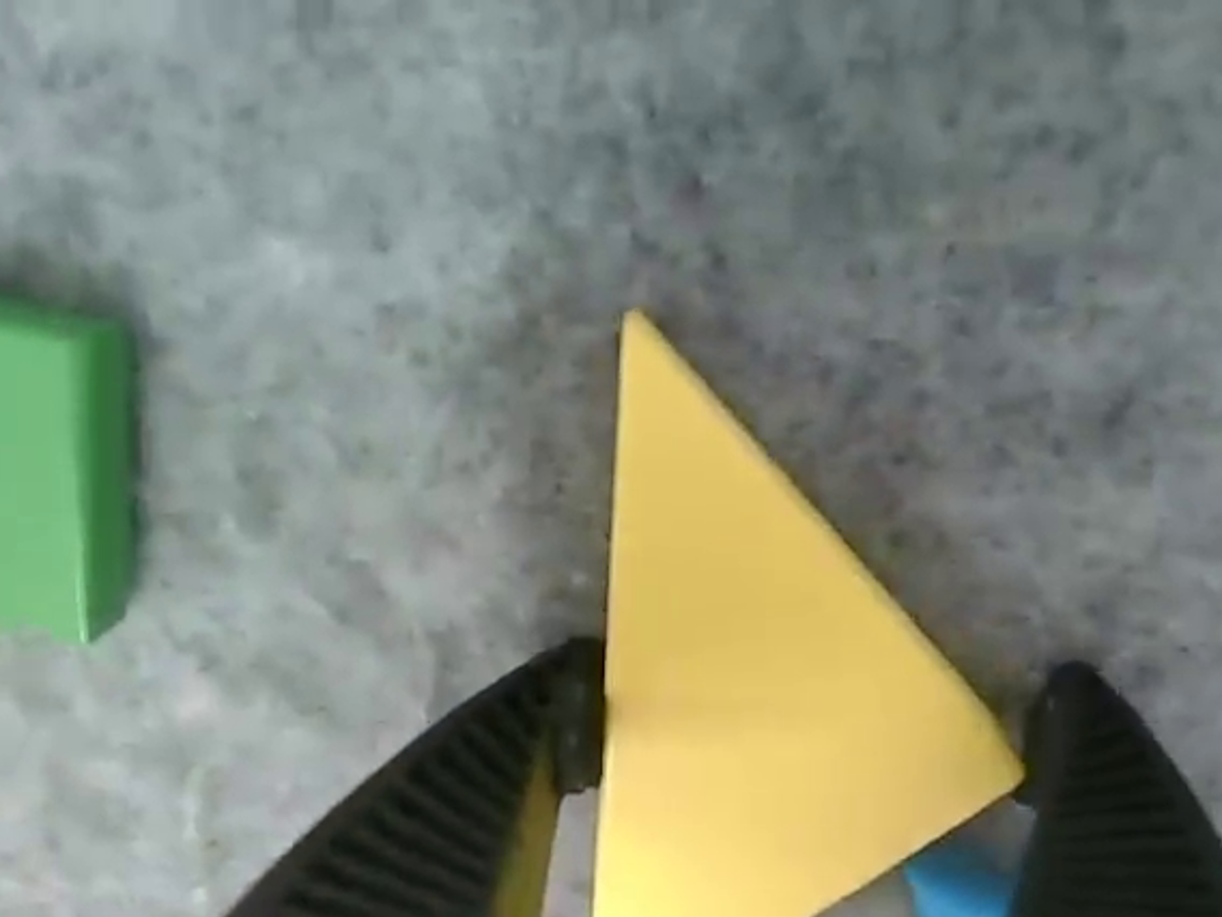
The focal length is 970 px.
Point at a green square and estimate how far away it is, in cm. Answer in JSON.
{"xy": [46, 472], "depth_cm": 10.2}
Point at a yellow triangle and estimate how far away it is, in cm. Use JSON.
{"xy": [736, 732], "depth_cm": 11.3}
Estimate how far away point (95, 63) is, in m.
0.10
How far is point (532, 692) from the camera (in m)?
0.11
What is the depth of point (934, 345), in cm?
10.3
